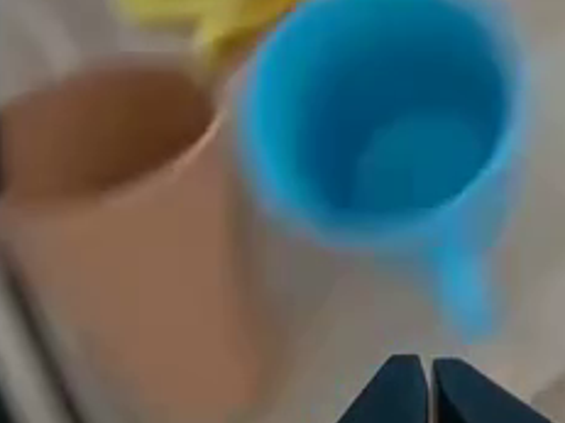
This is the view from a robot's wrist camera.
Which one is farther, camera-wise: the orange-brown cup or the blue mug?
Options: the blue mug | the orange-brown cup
the blue mug
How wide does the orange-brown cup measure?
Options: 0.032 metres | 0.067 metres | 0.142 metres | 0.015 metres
0.067 metres
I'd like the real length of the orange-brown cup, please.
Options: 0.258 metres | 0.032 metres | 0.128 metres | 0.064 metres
0.128 metres
